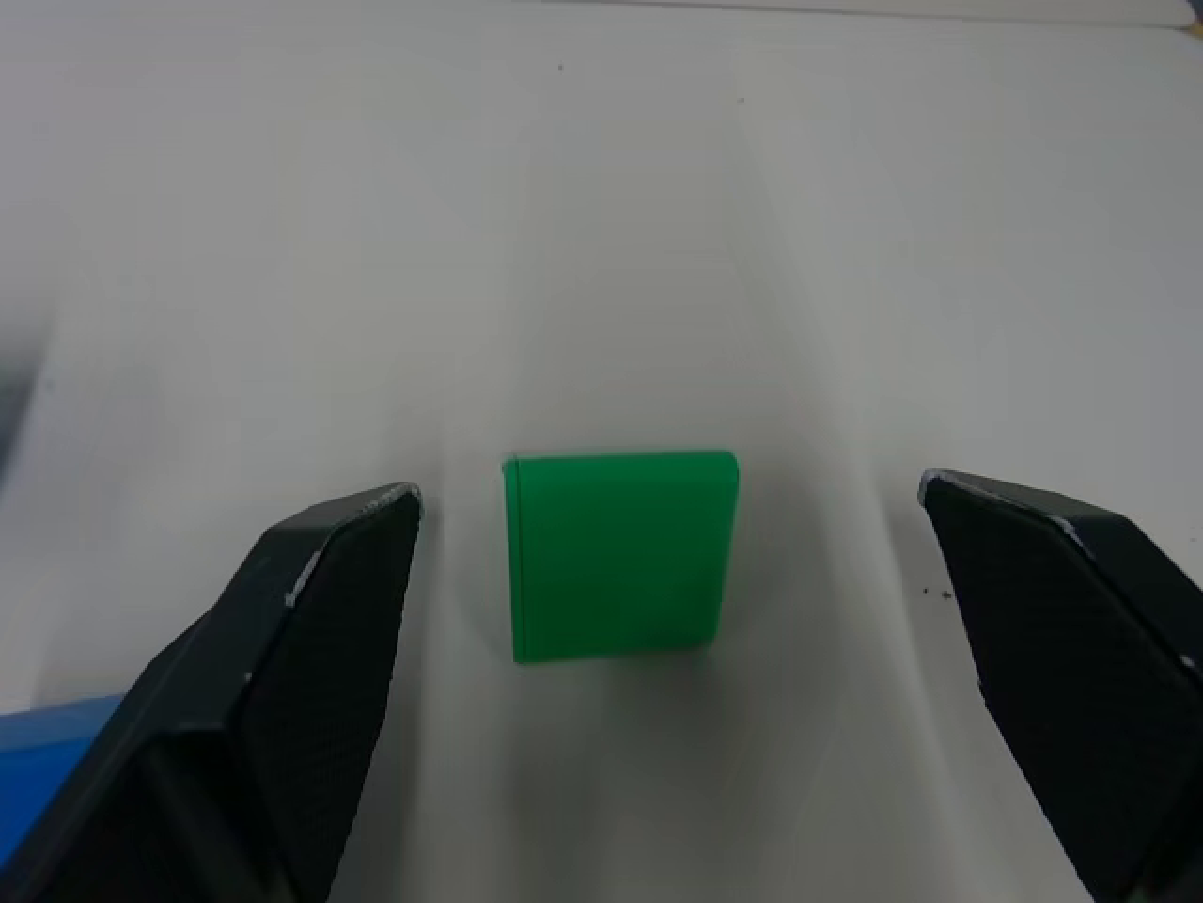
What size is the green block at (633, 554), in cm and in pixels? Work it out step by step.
Real size ≈ 3.1 cm
Endpoints: (509, 561), (731, 549)
Size in the image = √((731 - 509)² + (561 - 549)²) = 222 px
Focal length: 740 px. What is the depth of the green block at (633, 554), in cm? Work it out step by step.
Distance from the camera = focal length · real size / size in the image = 740 · 3.1 / 222 = 10.3 cm
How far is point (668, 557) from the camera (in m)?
0.102
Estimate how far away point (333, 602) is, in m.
0.070
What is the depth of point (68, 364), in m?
0.135
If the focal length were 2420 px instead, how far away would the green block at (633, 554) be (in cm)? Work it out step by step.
Distance from the camera = focal length · real size / size in the image = 2420 · 3.1 / 222 = 33.8 cm
